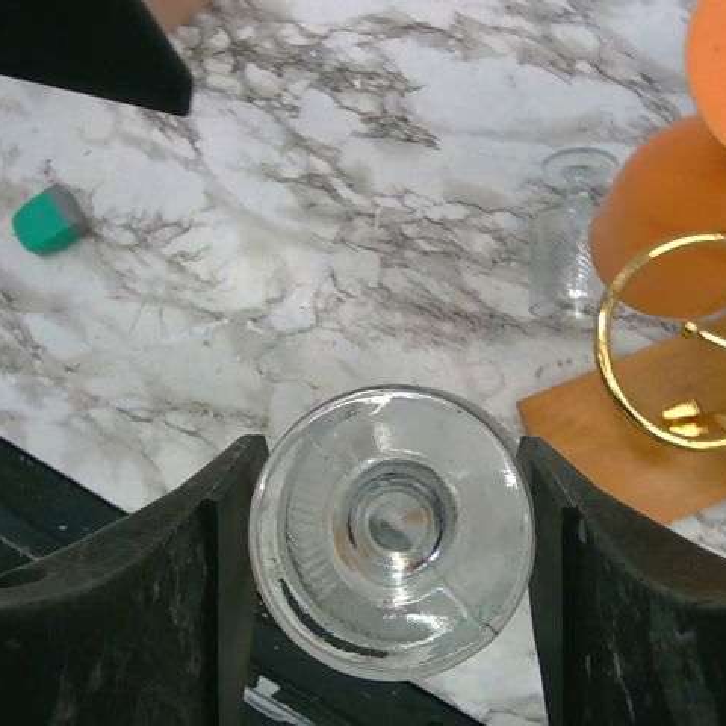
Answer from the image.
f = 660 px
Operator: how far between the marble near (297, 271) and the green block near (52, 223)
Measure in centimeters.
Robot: approximately 20.5 cm
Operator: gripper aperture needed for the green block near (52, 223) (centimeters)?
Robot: approximately 5.4 cm
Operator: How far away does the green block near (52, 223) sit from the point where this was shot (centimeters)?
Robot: approximately 53.3 cm
